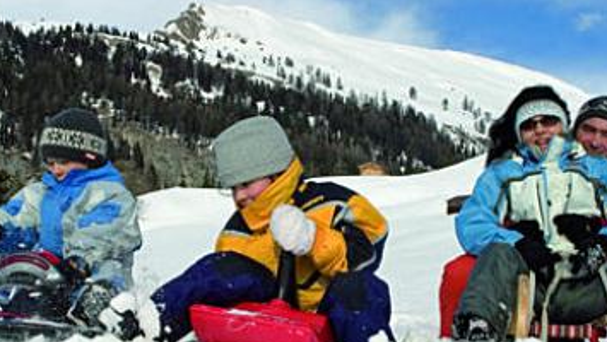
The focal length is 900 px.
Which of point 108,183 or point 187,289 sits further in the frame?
point 108,183

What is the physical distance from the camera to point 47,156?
16.4ft

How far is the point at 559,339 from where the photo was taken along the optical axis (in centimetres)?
414

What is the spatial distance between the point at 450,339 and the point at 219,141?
134 centimetres

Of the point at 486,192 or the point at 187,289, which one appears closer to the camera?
the point at 187,289

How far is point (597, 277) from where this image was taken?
4057mm

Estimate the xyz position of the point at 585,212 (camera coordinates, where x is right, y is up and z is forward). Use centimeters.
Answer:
(134, -20, 433)

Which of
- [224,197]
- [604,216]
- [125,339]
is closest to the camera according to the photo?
[125,339]

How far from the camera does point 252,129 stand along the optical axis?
380cm

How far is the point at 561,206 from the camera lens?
4.32 m

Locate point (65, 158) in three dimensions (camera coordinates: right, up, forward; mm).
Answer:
(-1332, 72, 4987)

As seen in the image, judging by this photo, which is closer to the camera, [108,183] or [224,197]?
[108,183]

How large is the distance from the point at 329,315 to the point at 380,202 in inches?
957

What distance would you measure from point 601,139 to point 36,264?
3.09 metres

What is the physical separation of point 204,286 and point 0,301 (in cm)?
113

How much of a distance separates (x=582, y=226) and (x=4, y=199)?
39.8 metres

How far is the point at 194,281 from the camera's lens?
3.61 meters

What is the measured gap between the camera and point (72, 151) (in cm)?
497

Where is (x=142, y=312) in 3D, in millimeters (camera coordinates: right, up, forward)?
(-640, -561, 3530)

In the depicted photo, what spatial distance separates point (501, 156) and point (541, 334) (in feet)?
3.38

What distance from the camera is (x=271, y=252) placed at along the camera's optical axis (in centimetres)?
381

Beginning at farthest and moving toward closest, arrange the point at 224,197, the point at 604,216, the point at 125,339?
the point at 224,197 → the point at 604,216 → the point at 125,339

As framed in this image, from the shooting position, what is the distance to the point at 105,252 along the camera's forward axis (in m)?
4.47
